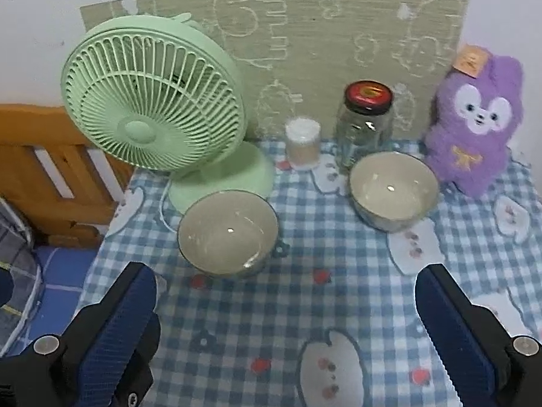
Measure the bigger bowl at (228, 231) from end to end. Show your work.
True size: about 12.7 cm
Endpoints: (177, 233), (278, 233)
Size in the image = 278 - 177 = 101 px
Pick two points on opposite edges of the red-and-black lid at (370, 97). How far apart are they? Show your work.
True size: about 6.9 cm
Endpoints: (344, 97), (393, 97)
Size in the image = 393 - 344 = 49 px
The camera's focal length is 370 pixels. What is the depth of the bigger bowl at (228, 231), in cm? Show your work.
Distance from the camera = focal length * true size / size in the image = 370 * 12.7 / 101 = 46.5 cm
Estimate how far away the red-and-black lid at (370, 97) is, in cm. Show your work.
Distance from the camera = focal length * true size / size in the image = 370 * 6.9 / 49 = 52.1 cm
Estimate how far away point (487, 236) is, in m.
0.488
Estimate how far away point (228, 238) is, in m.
0.486
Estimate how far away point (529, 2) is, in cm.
43.3
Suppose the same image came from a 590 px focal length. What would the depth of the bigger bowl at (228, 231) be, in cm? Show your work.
Distance from the camera = focal length * true size / size in the image = 590 * 12.7 / 101 = 74.2 cm
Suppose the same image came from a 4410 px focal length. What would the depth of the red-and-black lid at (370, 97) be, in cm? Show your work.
Distance from the camera = focal length * true size / size in the image = 4410 * 6.9 / 49 = 621.0 cm
